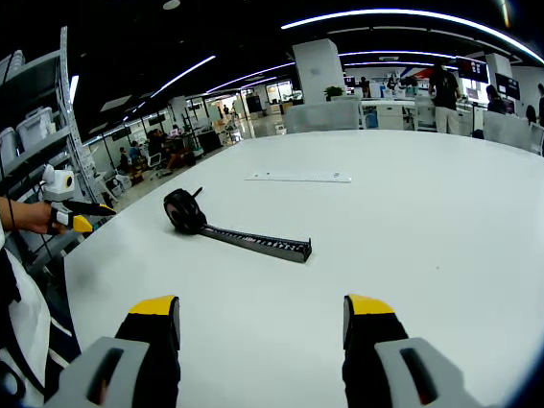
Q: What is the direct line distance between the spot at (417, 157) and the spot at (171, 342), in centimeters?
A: The distance is about 66.9 centimeters.
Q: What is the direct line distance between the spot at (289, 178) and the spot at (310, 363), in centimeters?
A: The distance is about 43.6 centimeters.
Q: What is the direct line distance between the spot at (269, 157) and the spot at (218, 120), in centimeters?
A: The distance is about 475.6 centimeters.
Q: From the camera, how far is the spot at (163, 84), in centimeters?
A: Around 420.9 centimeters.
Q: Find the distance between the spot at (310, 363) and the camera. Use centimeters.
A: The depth is 14.3 centimeters.
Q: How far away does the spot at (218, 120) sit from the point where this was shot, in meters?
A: Its depth is about 4.827 meters.
